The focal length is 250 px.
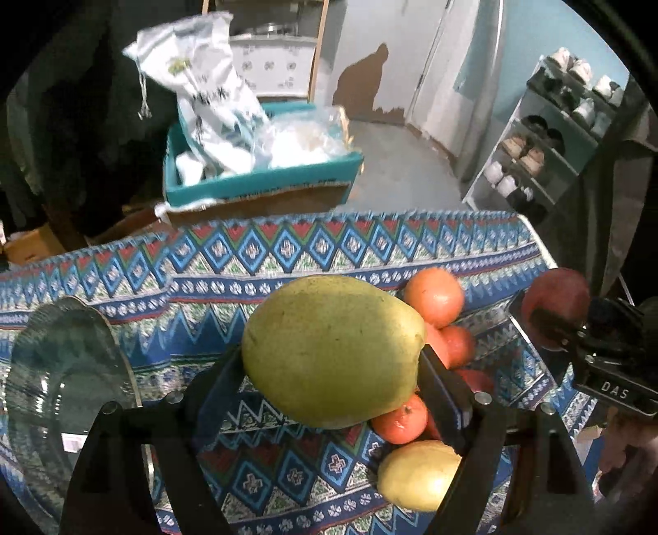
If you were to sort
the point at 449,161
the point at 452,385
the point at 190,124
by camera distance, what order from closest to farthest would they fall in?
1. the point at 452,385
2. the point at 190,124
3. the point at 449,161

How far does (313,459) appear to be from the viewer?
161 millimetres

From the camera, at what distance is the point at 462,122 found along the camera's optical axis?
1208 millimetres

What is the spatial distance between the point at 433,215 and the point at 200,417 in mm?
357

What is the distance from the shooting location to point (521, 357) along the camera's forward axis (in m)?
0.257

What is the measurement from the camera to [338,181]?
17.94 inches

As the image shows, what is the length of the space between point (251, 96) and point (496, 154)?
3.322 ft

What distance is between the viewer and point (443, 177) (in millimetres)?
1234

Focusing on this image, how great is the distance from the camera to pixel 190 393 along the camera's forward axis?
7.0 cm

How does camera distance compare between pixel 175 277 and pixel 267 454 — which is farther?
pixel 175 277

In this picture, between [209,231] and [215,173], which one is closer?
[209,231]

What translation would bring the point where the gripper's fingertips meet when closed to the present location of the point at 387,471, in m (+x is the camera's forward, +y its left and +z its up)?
(0.012, -0.045, -0.108)

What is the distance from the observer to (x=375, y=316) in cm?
9.6

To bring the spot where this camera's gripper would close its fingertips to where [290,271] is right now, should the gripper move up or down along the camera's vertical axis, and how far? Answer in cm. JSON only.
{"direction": "up", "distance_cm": 4.1}

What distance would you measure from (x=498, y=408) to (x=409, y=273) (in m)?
0.234

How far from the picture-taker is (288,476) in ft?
0.477

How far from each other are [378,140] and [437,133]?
487 mm

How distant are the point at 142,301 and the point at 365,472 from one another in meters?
0.263

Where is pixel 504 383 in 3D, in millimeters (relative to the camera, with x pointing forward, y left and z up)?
(234, -219, -130)

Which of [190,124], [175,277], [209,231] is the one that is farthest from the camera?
[190,124]

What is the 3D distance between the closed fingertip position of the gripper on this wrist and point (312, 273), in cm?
13.4

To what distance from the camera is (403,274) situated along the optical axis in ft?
0.934

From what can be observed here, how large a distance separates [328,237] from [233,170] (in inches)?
9.68

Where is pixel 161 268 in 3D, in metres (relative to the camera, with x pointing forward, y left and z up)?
(0.224, 0.173, 0.010)

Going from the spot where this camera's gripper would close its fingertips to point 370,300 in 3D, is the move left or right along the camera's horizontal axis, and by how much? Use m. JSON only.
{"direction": "right", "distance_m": 0.018}

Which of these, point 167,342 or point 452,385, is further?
point 167,342

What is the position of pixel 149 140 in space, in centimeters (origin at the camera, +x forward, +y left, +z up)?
(34.8, 34.9, 26.9)
